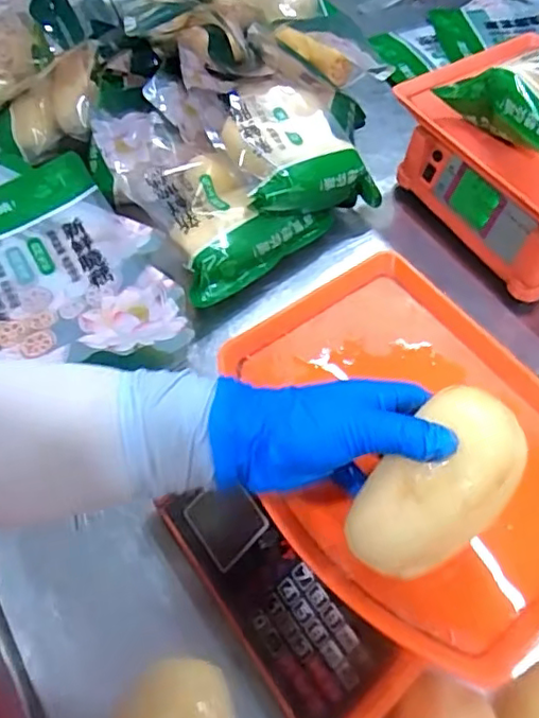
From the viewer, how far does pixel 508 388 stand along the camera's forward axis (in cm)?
50.7

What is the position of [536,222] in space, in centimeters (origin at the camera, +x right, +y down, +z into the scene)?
(27.2, -13.9, 62.4)

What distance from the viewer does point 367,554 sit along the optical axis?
0.387 metres

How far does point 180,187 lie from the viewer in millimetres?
693

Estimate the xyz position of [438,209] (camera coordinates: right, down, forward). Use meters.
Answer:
(0.202, -0.178, 0.735)

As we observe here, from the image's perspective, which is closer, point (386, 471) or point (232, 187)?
point (386, 471)

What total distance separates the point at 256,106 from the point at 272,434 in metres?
0.458

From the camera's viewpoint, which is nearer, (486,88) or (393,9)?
(486,88)

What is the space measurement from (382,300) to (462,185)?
0.240 meters

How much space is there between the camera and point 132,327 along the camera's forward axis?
0.642 m

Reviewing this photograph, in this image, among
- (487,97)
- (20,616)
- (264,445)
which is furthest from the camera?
(487,97)

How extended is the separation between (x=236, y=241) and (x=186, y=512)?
28.0 centimetres

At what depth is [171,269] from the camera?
0.683m

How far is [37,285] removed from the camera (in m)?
0.680

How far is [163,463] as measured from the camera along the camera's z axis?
0.376 metres

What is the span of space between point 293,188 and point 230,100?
141mm

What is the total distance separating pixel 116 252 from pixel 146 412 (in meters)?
0.364

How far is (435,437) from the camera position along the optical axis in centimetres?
35.3

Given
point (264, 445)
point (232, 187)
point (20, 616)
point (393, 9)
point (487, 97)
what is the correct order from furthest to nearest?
point (393, 9)
point (232, 187)
point (487, 97)
point (20, 616)
point (264, 445)

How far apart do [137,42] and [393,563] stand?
2.051 ft

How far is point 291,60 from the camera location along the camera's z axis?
2.515 ft

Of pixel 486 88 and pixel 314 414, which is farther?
pixel 486 88

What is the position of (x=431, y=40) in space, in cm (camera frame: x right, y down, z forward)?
(26.5, -52.2, 97.5)
